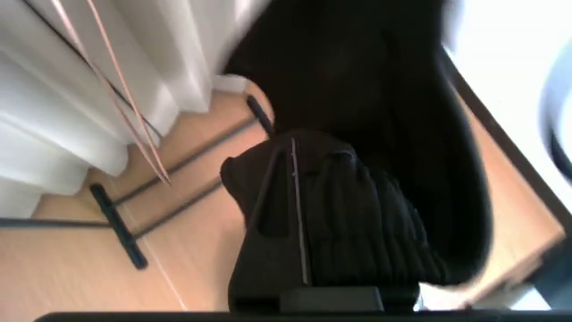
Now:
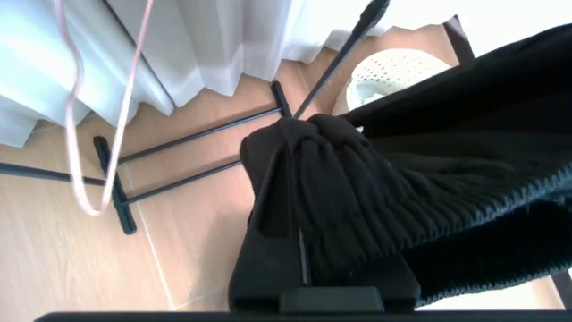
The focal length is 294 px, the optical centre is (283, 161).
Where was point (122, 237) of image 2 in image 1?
[135, 274]
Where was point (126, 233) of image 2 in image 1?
[138, 269]
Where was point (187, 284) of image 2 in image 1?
[207, 306]
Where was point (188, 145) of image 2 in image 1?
[180, 172]
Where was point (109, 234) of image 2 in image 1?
[122, 274]
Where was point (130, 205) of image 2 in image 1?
[137, 241]
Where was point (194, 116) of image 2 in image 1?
[180, 142]
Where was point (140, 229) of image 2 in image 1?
[152, 263]
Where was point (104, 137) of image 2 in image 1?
[99, 183]
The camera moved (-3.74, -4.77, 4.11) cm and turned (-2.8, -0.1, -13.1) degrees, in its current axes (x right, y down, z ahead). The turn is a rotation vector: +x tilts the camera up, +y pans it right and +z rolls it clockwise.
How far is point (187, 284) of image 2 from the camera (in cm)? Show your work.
Match in image 1: (207, 306)
Lens distortion: small
With the camera's turn undone = (207, 306) rotated by (2.8, 0.1, 13.1) degrees = (181, 268)
Shift in y = 268 − 284 = -16 px
Pixels from centre = 268 − 161 = 107 px
Depth = (focal length × move down − pixels from centre × move ahead) / shift = (294 × (-4.77) − 107 × 4.11) / (-16) = (-1402.38 − 439.77) / (-16) = -1842.15 / (-16) = 115.1 cm
